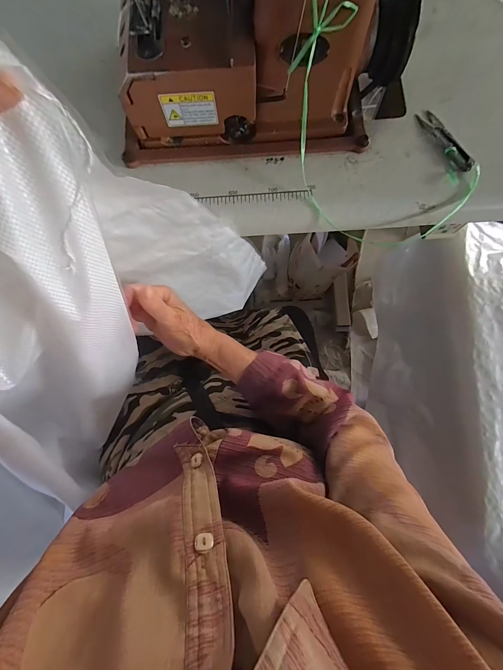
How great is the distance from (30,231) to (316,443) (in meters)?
0.331

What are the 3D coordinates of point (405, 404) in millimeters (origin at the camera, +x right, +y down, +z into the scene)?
(345, 155, 642)

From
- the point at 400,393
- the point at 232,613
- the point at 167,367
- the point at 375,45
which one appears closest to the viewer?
the point at 232,613

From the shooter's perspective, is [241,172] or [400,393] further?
[400,393]

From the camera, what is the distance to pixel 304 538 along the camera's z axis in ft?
0.707

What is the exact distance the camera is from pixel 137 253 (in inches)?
12.75

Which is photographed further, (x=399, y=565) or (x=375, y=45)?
(x=375, y=45)

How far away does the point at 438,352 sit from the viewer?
0.611m

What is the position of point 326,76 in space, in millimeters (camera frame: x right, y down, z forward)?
(86, -296, 327)

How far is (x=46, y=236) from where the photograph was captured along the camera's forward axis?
19.7 cm

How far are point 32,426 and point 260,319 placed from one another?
0.474m

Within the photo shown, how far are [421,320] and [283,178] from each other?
483 mm

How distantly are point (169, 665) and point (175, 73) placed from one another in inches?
18.72

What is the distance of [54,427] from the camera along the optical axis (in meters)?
0.408

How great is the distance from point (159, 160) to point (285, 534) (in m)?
0.447

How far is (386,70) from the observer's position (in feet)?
1.123

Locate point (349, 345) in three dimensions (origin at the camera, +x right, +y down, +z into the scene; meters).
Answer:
(0.358, 0.037, 1.044)

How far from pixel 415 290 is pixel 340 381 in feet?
1.451

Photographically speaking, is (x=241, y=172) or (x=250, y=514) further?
(x=241, y=172)

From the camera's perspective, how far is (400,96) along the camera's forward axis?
0.400 metres

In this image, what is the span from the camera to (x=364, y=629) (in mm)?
159

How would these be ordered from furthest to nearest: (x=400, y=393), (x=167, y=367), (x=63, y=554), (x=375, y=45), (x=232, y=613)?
(x=400, y=393), (x=167, y=367), (x=375, y=45), (x=63, y=554), (x=232, y=613)

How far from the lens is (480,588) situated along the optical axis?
182 millimetres
